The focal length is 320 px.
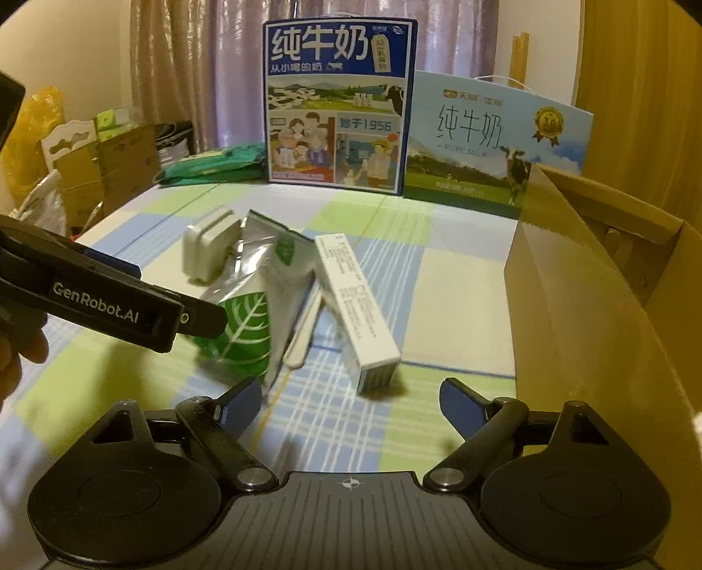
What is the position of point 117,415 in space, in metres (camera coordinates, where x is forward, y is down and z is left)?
(0.068, 0.030, 0.062)

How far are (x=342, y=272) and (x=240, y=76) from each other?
145.5cm

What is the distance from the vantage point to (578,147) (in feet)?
1.146

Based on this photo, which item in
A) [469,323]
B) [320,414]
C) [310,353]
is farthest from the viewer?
[469,323]

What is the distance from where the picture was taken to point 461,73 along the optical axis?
1.004 meters

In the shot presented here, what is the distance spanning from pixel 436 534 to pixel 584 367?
0.118 metres

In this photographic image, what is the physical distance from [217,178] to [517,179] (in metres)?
0.488

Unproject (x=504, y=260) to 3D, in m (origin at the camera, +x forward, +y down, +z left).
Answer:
(0.354, -0.051, -0.183)

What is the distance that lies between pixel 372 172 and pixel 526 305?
0.329 meters

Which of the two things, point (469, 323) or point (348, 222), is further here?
point (348, 222)

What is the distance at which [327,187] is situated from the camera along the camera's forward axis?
0.498 m

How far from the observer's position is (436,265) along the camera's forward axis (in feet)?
1.106

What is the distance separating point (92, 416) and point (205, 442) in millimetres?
193

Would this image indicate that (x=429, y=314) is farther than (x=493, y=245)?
No

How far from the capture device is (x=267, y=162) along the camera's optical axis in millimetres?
492

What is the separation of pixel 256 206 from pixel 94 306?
0.382 meters

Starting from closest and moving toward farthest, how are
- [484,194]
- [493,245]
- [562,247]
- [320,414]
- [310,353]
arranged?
[562,247] → [320,414] → [310,353] → [493,245] → [484,194]

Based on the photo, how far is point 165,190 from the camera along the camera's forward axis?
1.640 ft

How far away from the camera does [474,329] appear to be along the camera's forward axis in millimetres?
265

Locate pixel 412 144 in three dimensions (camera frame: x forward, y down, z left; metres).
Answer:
(0.426, -0.228, -0.091)

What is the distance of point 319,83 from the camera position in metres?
0.396

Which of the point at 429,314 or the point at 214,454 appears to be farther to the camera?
the point at 429,314

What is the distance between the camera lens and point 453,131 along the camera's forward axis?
15.68 inches
